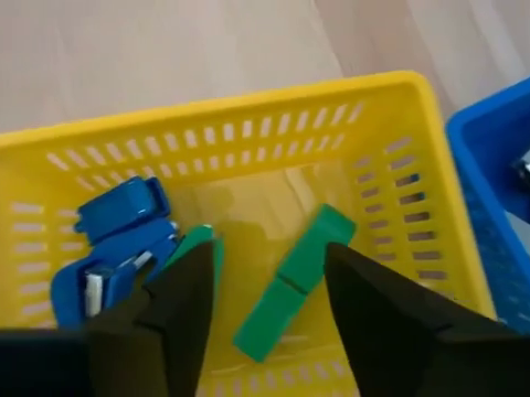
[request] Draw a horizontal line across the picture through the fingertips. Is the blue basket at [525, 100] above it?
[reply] yes
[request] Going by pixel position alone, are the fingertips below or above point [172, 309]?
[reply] above
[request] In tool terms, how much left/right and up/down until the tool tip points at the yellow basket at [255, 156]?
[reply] 4 mm to the left, 18 mm up
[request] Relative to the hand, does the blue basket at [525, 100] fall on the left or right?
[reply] right
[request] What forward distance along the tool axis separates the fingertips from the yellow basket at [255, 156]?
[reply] about 59 mm
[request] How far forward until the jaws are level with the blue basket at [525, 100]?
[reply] about 41 mm
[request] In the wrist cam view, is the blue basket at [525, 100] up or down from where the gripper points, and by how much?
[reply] 43 mm up
